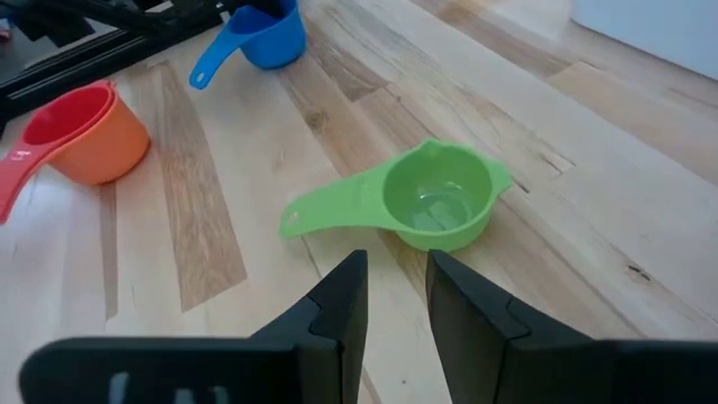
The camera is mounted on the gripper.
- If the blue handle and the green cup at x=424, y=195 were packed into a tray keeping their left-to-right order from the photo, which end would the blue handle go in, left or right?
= left
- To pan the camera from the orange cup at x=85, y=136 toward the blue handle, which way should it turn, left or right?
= right
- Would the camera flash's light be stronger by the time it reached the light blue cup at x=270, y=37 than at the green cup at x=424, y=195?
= no
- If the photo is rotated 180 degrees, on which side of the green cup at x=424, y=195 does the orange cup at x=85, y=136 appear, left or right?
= right
